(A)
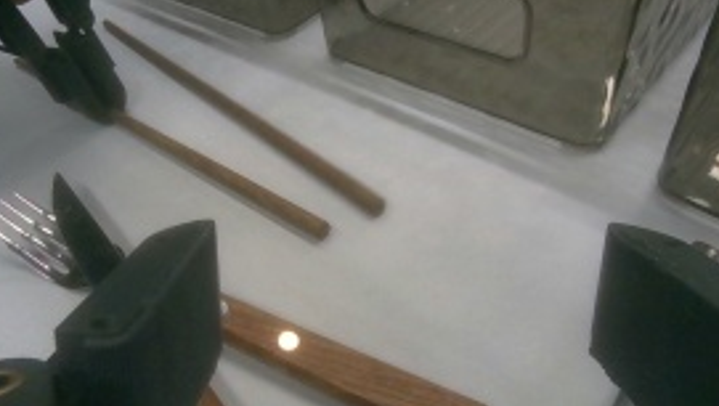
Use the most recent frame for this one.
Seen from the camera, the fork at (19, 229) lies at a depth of 24.0 centimeters.
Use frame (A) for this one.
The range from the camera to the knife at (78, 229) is 22.3 centimeters.
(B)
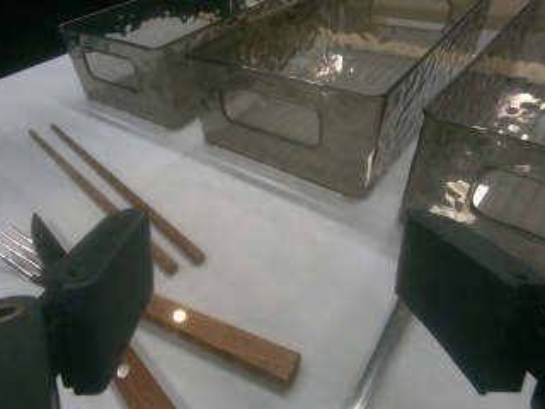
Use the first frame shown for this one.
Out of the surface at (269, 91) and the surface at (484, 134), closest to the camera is the surface at (484, 134).
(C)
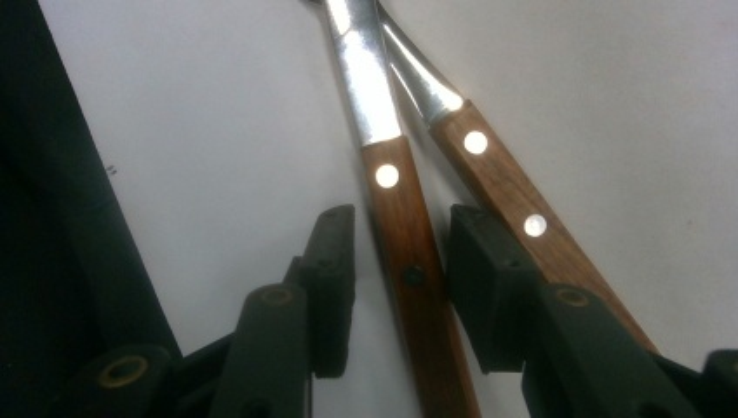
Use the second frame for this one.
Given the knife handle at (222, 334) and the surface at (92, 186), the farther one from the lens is the surface at (92, 186).
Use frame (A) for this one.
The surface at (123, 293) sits 7.0 centimeters from the camera.
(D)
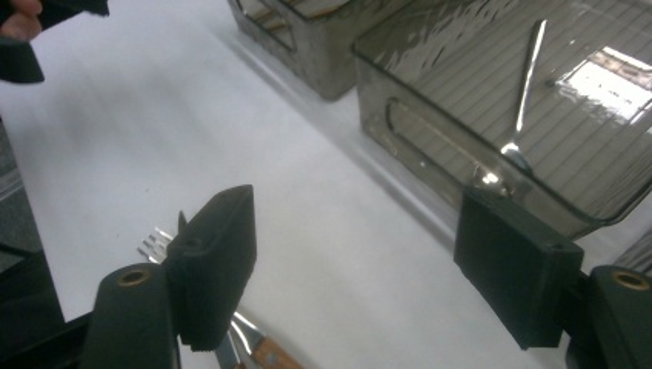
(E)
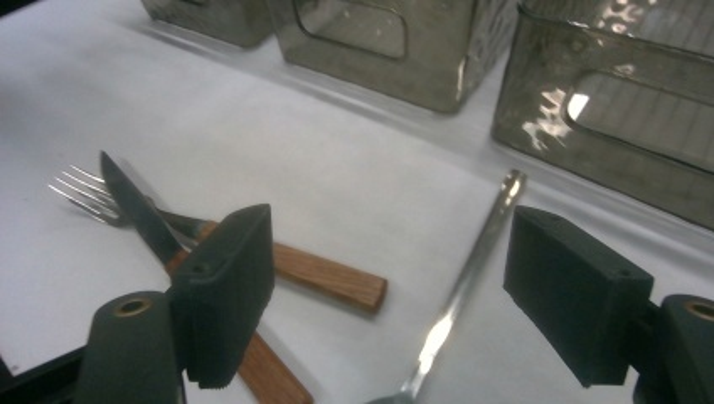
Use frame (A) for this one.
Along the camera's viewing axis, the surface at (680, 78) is 25.8 centimeters out.
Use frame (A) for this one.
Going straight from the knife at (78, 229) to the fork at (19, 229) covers 3.7 centimeters.
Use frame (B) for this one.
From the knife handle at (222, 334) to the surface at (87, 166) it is 20.6 centimeters.
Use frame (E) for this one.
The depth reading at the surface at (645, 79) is 14.2 centimeters.
